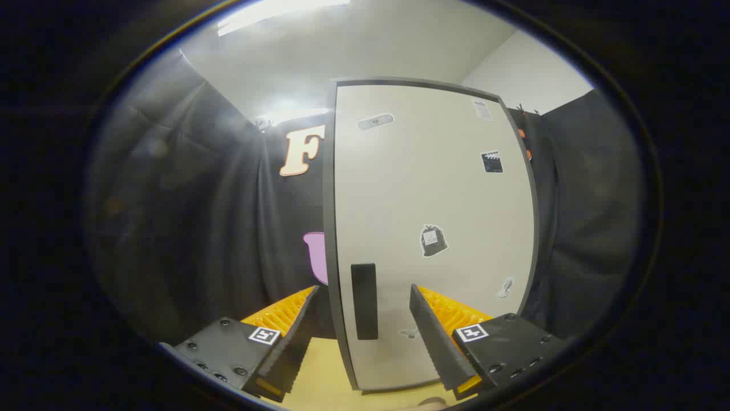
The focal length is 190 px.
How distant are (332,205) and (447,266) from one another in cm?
17.6

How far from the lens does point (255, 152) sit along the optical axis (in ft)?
2.754

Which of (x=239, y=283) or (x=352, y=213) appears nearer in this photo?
(x=352, y=213)

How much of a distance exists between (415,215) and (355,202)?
0.253ft

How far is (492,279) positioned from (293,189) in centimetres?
81.2

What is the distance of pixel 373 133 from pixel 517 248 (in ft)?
0.994

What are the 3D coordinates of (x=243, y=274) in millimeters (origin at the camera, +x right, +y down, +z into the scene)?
(-564, 315, 650)

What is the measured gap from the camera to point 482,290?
218mm

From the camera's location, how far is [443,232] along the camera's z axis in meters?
0.228

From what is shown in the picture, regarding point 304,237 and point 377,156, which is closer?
point 377,156

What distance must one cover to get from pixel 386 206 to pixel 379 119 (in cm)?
15.1

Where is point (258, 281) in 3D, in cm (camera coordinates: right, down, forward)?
(-51.6, 36.1, 69.9)

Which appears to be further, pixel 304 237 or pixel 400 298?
pixel 304 237

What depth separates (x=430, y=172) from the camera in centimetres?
23.8

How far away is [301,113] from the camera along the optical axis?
958 millimetres

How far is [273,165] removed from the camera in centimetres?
83.5

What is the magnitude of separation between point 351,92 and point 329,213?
0.768 feet

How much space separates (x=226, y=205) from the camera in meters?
0.619

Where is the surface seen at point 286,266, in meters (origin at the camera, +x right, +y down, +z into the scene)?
(-0.366, 0.268, 0.723)

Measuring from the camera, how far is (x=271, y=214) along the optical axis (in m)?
0.772

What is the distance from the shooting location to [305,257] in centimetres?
72.1
